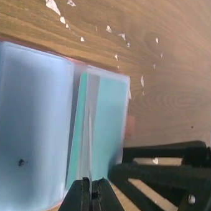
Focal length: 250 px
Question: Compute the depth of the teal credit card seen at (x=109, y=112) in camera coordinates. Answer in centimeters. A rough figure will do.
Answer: 20 cm

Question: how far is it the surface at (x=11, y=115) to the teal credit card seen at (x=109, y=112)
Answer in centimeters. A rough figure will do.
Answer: 9 cm

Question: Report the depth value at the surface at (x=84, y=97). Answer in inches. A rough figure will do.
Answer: 7 in

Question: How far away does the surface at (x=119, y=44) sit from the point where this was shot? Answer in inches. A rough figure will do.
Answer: 9 in

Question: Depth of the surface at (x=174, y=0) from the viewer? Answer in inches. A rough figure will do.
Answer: 13 in

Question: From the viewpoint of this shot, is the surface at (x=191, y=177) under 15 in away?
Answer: yes

